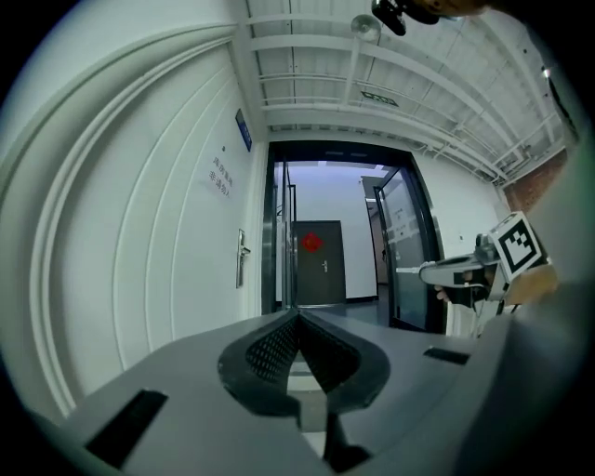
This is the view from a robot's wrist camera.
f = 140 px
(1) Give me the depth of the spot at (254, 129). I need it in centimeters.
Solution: 96.0 cm
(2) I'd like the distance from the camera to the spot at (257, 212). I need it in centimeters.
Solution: 98.6 cm
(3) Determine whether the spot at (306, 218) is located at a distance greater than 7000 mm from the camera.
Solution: no
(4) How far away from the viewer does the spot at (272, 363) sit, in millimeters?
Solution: 70 mm
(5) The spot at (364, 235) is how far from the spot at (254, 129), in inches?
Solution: 149.2 in
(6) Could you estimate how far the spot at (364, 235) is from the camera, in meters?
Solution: 3.827 m
